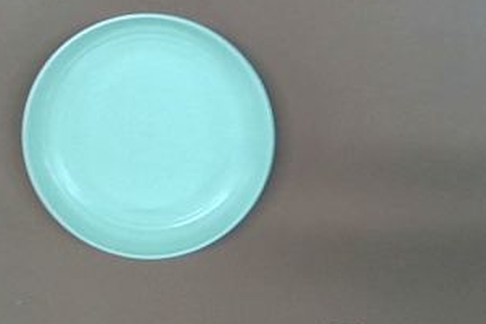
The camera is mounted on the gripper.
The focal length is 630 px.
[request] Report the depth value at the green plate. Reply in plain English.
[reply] The camera is separated from the green plate by 0.516 m.
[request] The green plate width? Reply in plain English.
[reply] The green plate has a width of 0.199 m.
